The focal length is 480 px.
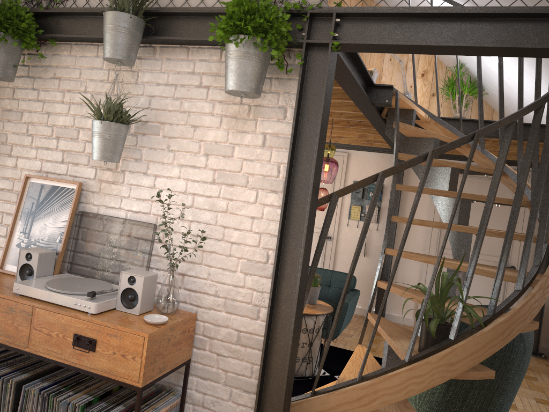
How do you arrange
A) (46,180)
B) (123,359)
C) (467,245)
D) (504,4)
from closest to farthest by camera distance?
(123,359) < (46,180) < (467,245) < (504,4)

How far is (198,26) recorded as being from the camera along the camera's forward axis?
2493 millimetres

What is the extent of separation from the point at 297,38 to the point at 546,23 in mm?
1067

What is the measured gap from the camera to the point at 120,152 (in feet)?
8.13

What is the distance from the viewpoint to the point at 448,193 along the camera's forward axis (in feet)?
11.0

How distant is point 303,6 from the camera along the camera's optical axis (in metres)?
2.23

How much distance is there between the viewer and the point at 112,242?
2.63 meters

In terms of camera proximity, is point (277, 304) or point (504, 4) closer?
point (277, 304)

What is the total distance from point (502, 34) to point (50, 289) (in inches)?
92.5

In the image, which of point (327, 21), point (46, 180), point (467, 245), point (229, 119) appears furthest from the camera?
point (467, 245)

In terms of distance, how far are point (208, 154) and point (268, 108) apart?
15.7 inches

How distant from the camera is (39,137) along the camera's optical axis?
9.42 feet

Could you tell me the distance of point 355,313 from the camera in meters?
6.86

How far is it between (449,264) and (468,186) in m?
3.82

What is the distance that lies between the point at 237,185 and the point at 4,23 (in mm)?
1622

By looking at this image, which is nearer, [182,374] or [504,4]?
[182,374]

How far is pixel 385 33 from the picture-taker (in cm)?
217

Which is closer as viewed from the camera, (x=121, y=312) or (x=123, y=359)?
(x=123, y=359)

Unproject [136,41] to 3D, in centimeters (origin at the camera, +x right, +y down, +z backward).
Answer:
(-71, -75, -246)

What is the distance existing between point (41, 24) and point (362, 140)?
4.09 m

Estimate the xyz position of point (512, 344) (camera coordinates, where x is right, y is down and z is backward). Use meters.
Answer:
(1.62, 1.09, -3.25)

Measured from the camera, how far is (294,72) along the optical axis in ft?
7.70

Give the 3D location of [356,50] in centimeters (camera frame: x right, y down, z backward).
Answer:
(39, -64, -226)
